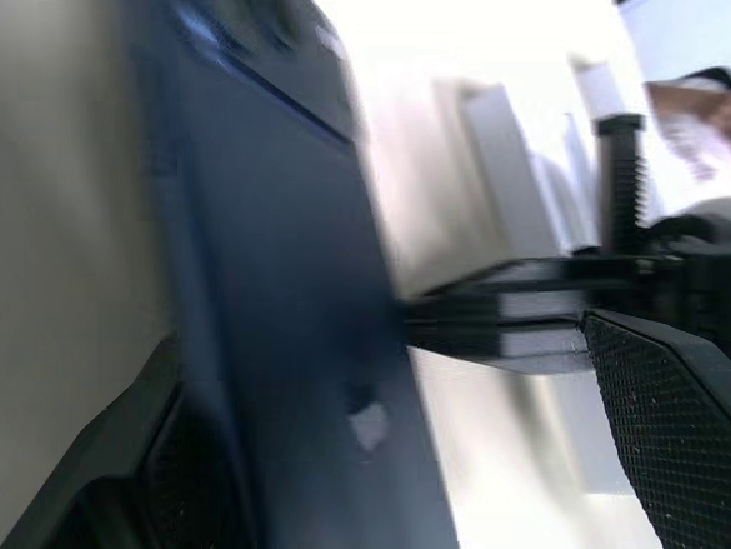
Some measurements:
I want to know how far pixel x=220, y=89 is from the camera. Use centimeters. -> Looks like 8.5cm.
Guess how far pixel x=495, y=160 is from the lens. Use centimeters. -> Roughly 21.5cm.
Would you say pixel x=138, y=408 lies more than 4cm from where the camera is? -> yes
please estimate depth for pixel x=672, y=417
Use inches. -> I'd say 2.7in.
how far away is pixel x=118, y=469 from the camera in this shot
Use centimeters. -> Depth: 5.8cm.
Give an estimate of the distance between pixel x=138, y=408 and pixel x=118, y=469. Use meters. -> Best guess: 0.010m.
